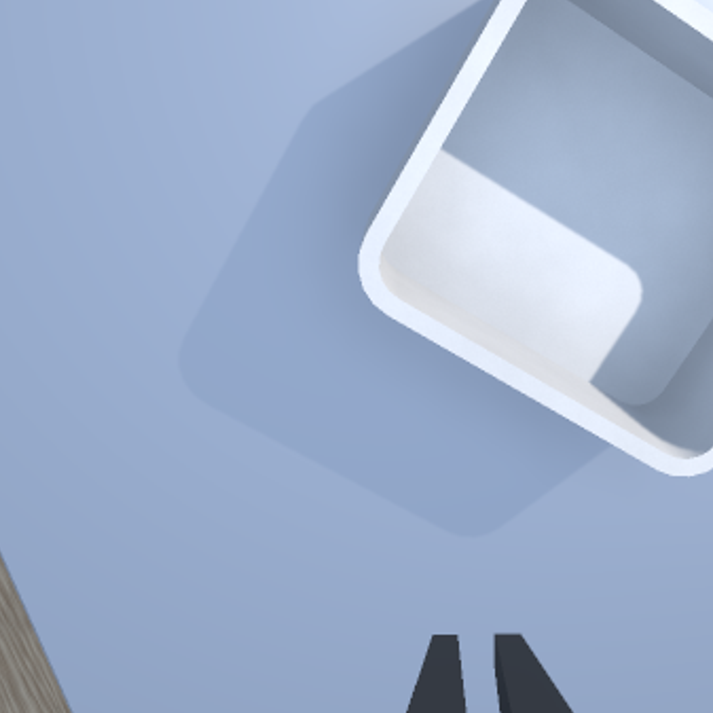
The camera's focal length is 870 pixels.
If the end effector should aim straight at the bin at (629, 208), what in-plane move is needed?
[a] right: 2.6 in / down: 2.5 in [b] left: 2.6 in / up: 2.5 in [c] right: 2.6 in / up: 2.5 in [d] left: 2.6 in / down: 2.5 in
[c]
fingertips to the bin at (629, 208), forward component along the approach axis only?
[a] 6.9 in [b] 15.0 in
[a]
